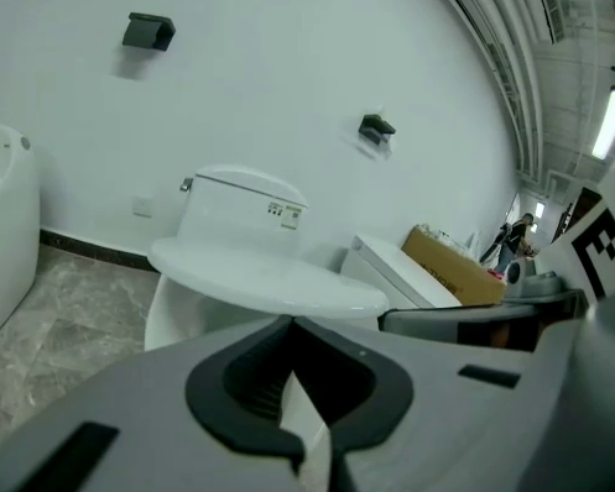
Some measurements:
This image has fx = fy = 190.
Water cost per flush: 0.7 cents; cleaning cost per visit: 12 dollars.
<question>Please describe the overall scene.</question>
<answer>A white toilet with a closed lid stands against a white wall on which two dark fixtures are mounted. A cardboard box and other items are visible to the right, with a person farther back beneath exposed ceiling pipes. Part of a grey and black gripper fills the foreground.</answer>
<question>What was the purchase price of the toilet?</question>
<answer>The photo cannot tell.</answer>
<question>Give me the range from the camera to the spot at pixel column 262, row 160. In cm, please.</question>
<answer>77.1 centimeters.</answer>
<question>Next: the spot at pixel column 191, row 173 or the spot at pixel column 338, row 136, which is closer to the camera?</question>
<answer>The spot at pixel column 191, row 173.</answer>
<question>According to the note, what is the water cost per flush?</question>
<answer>0.7 cents.</answer>
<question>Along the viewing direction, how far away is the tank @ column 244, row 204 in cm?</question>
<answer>52.7 centimeters.</answer>
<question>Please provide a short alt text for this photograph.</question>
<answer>A gripper's view of a white toilet against a white wall, with assorted items in the background.</answer>
